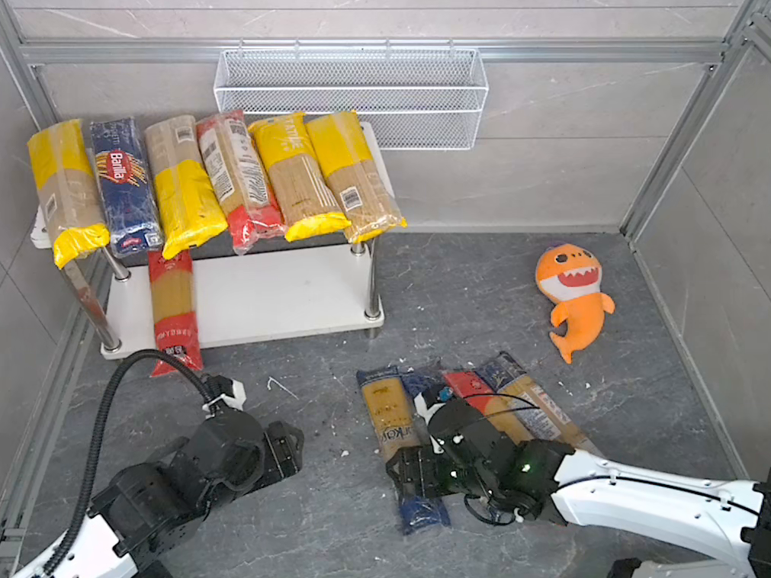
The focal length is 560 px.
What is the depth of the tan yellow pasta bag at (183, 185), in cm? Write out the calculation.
Edge pixels: (153, 192), (213, 178)
Real span ≈ 8.4 cm
Span in the image = √((213 − 153)² + (192 − 178)²) = 62 px
Distance = focal length × real span ÷ span in the image = 560 × 8.4 ÷ 62 = 75.9 cm
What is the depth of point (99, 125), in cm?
84.7
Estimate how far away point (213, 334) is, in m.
0.98
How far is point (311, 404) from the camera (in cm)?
96.6
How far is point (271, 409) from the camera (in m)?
0.96
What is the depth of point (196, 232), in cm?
71.2
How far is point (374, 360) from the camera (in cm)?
102.2
